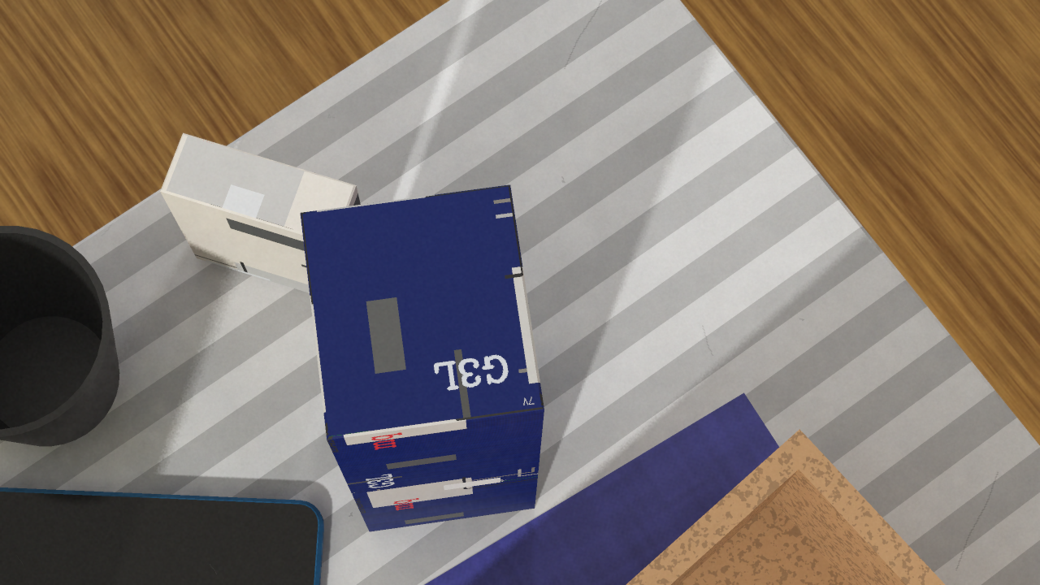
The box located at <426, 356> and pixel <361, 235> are 4.6 centimetres apart.
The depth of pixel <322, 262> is 59.7 centimetres.
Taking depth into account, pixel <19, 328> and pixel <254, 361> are 10.1 centimetres apart.
